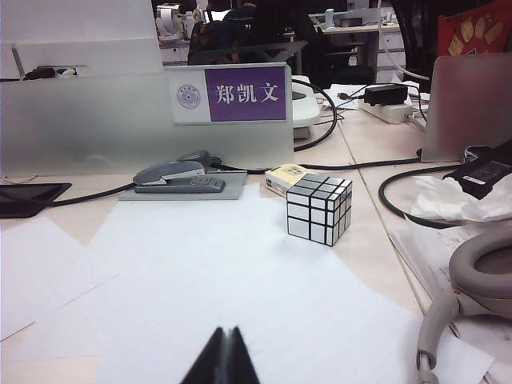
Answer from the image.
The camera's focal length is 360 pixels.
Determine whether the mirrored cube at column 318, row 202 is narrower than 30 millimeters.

no

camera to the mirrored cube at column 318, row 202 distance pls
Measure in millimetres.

around 388 millimeters

